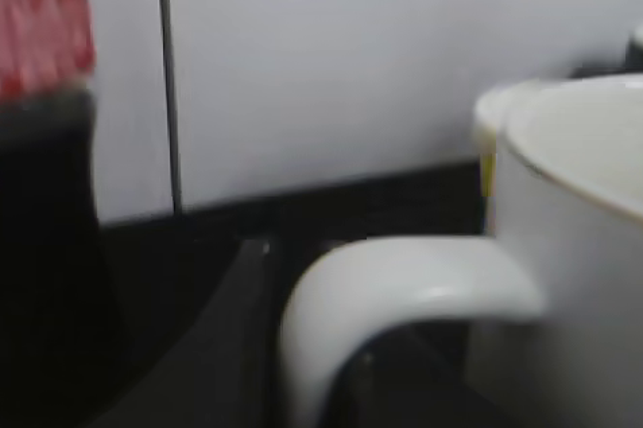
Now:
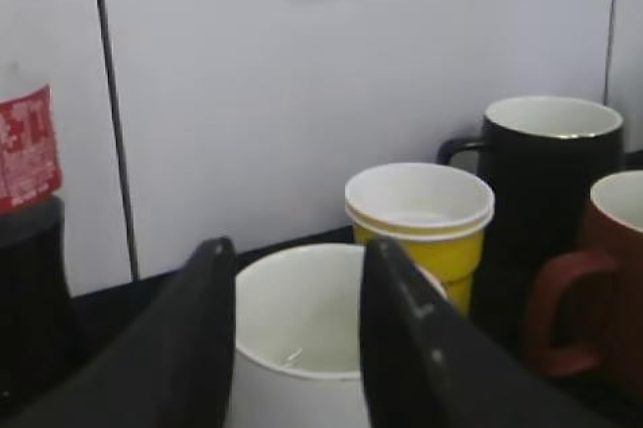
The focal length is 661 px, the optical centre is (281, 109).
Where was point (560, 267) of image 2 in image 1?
out of view
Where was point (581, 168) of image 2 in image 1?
out of view
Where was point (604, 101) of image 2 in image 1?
out of view
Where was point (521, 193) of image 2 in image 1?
out of view
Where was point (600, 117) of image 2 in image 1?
out of view
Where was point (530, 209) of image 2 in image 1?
out of view
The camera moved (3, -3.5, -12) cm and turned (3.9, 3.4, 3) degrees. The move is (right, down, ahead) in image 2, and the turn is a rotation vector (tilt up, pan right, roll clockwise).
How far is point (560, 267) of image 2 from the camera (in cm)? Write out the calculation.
Same point in image 1: out of view, so can't triangulate
Depth by eye ≈ 31.2 cm
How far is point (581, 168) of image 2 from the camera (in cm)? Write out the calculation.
Same point in image 1: out of view, so can't triangulate
Depth by eye ≈ 41.0 cm
